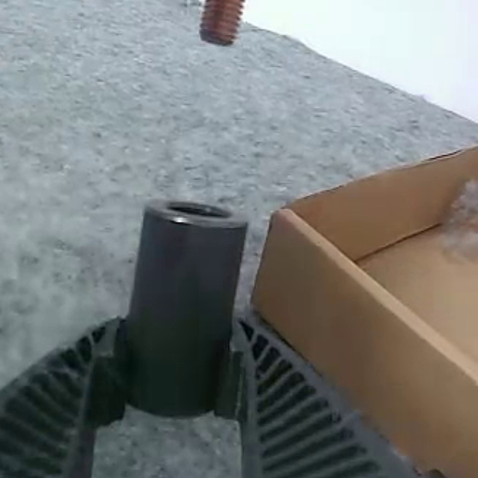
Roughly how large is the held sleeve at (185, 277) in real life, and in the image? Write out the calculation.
Actual span ≈ 4.0 cm
Opposite edges: (165, 415), (197, 204)
Apparent span = √((197 - 165)² + (415 - 204)²) = 213 px
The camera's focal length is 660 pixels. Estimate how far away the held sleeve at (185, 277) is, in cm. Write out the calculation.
Distance = focal length × actual span / apparent span = 660 × 4.0 / 213 = 12.4 cm
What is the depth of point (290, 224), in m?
0.206
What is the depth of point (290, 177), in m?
0.316
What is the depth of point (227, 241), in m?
0.119
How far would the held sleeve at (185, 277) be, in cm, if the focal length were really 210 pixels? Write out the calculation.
Distance = focal length × actual span / apparent span = 210 × 4.0 / 213 = 3.9 cm
